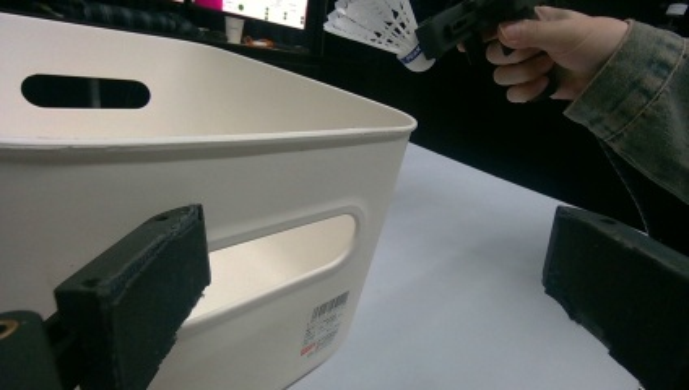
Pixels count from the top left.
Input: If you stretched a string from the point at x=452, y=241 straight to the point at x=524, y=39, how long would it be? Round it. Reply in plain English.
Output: The real-world distance between the point at x=452, y=241 and the point at x=524, y=39 is approximately 21cm.
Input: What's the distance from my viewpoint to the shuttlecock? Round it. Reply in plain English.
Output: The distance between the camera and the shuttlecock comes out to 26cm.
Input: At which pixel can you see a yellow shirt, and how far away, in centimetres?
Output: This photo doesn't show any yellow shirt.
